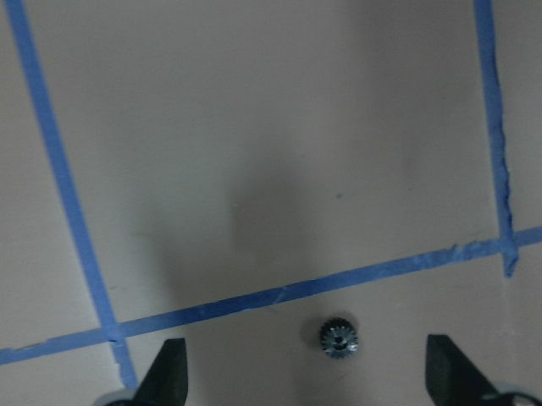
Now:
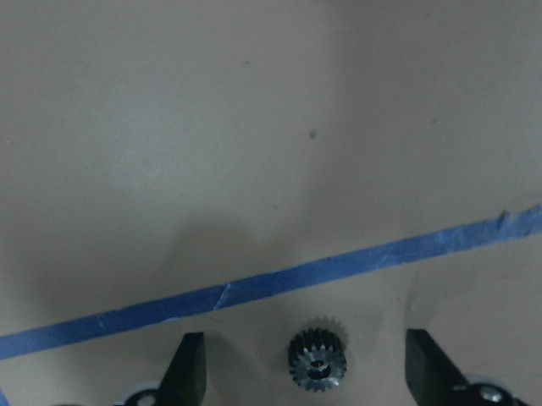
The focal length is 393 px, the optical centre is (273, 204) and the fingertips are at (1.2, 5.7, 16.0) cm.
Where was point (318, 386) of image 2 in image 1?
[339, 355]
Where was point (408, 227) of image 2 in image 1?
[396, 252]
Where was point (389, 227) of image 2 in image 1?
[385, 252]
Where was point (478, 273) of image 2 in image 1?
[440, 283]
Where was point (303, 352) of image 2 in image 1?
[330, 331]
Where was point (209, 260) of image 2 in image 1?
[273, 271]
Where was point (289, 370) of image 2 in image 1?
[321, 343]
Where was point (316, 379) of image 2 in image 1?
[338, 350]
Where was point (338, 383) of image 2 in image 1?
[352, 353]
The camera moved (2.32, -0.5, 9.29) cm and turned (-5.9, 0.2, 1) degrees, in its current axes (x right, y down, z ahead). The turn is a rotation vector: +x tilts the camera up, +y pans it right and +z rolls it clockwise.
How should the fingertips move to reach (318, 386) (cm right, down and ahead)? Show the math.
In image 1: (339, 355)
Lens distortion: small
Corrected for the turn = (339, 355) rotated by (5.9, -0.2, -1) degrees = (338, 309)
Parallax in y = 309 - 386 = -77 px
Pixels from centre = 309 - 204 = 105 px
Depth = (focal length * move down - pixels from centre * move ahead) / parallax = (393 * (-0.5) - 105 * 9.29) / (-77) = (-196.5 - 975.45) / (-77) = -1171.95 / (-77) = 15.2 cm
Right of the camera = (x - centre x) * depth / focal length = (318 - 273) * 15.2 / 393 = 1.7 cm
Down from the camera = (y - centre y) * depth / focal length = (386 - 204) * 15.2 / 393 = 7.0 cm
Offset = (right, down, depth) - fingertips = (1.7, 7.0, 15.2) - (1.2, 5.7, 16.0) = (0.5, 1.3, -0.8) cm
Is that point where the fingertips would close? maybe
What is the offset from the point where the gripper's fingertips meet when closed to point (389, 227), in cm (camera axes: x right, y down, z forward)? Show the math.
In image 1: (385, 252)
Lens distortion: small
Corrected for the turn = (385, 252) rotated by (5.9, -0.2, -1) degrees = (383, 209)
Parallax in y = 209 - 227 = -18 px
Pixels from centre = 209 - 204 = 5 px
Depth = (focal length * move down - pixels from centre * move ahead) / parallax = (393 * (-0.5) - 5 * 9.29) / (-18) = (-196.5 - 46.45) / (-18) = -242.95 / (-18) = 13.5 cm
Right of the camera = (x - centre x) * depth / focal length = (389 - 273) * 13.5 / 393 = 4.0 cm
Down from the camera = (y - centre y) * depth / focal length = (227 - 204) * 13.5 / 393 = 0.8 cm
Offset = (right, down, depth) - fingertips = (4.0, 0.8, 13.5) - (1.2, 5.7, 16.0) = (2.8, -4.9, -2.5) cm
Is that point where the fingertips would close? no
